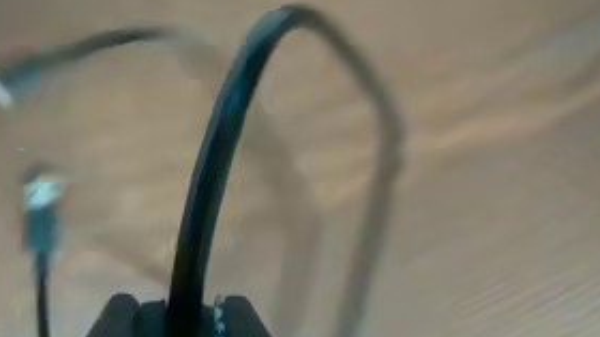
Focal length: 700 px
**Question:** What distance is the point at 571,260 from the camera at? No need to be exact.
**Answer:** about 438 millimetres

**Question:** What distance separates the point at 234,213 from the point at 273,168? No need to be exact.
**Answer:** about 33 millimetres

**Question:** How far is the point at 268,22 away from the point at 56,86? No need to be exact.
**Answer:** about 122 millimetres

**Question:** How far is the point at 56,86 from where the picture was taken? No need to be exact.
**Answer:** about 329 millimetres

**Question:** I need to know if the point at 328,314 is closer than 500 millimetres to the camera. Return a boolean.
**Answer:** true

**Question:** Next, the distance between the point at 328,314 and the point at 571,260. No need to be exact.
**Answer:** about 157 millimetres

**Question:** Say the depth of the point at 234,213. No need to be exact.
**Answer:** about 357 millimetres

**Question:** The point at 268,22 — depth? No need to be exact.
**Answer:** about 381 millimetres

